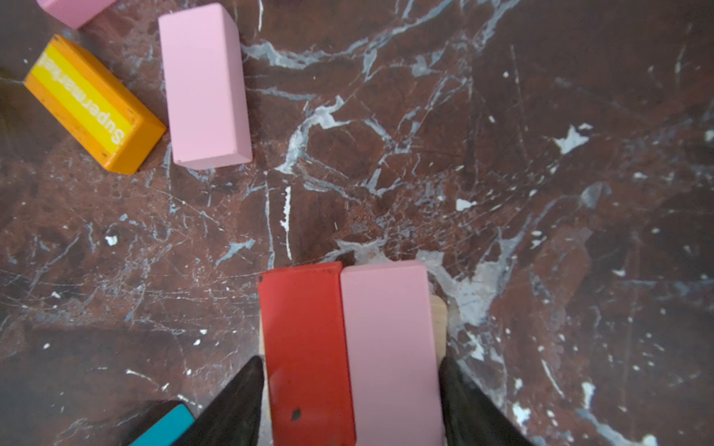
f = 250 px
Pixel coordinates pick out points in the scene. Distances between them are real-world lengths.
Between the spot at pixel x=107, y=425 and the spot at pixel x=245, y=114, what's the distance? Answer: approximately 16.3 centimeters
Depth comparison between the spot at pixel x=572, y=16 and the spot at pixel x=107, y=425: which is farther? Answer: the spot at pixel x=107, y=425
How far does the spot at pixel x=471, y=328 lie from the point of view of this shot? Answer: approximately 11.0 centimeters
